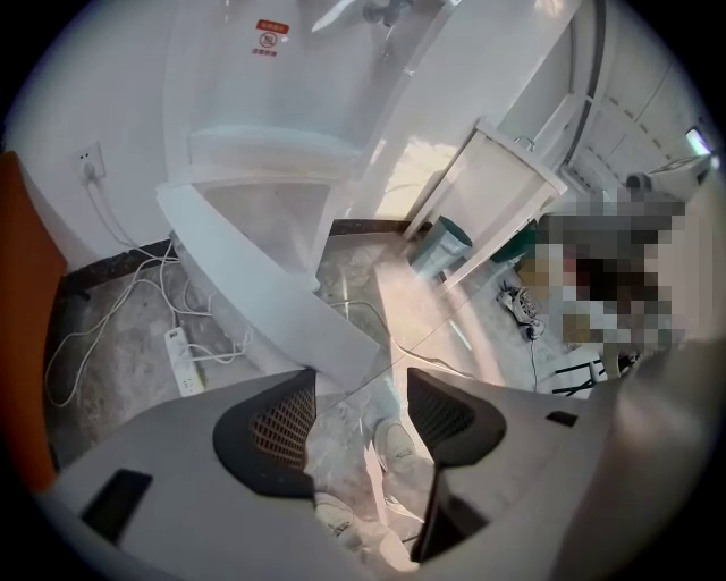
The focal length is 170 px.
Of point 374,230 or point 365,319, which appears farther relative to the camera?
point 374,230

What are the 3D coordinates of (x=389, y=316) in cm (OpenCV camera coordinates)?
(11.1, 11.0, 66.1)

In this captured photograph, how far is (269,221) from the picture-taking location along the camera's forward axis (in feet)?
1.431

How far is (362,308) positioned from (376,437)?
0.422 m

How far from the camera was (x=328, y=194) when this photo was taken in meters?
0.323

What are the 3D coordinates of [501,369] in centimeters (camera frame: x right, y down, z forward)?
(80.8, 46.8, 76.6)

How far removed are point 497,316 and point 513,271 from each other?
189.4cm

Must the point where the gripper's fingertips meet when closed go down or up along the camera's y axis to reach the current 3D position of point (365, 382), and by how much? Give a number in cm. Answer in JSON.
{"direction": "down", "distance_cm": 22.9}

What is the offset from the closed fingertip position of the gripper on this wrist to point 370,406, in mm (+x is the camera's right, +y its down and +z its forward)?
(18, 287, 323)

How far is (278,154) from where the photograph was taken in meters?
0.154

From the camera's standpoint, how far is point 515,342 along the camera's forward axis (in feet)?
3.302

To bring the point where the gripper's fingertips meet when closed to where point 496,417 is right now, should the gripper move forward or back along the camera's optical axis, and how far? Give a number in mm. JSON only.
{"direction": "back", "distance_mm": 72}

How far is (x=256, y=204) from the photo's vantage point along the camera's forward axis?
0.378m

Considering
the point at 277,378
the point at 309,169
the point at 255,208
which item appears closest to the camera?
the point at 277,378

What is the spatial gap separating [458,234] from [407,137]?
0.538 meters

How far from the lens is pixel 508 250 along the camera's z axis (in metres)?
1.674

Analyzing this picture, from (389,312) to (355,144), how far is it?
565mm

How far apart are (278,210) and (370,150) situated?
0.298m

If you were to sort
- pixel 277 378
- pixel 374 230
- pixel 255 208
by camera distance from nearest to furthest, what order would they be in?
1. pixel 277 378
2. pixel 255 208
3. pixel 374 230

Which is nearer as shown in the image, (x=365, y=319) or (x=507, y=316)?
(x=365, y=319)

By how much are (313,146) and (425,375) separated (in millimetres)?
255

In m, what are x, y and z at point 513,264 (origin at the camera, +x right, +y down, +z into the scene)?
(2.658, -0.406, 2.404)

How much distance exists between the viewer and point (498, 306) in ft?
3.863

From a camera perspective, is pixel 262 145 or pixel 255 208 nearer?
pixel 262 145

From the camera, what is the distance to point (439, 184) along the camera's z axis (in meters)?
0.826

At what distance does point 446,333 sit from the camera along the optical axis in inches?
29.11

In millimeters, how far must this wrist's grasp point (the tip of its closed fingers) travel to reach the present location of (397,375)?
490
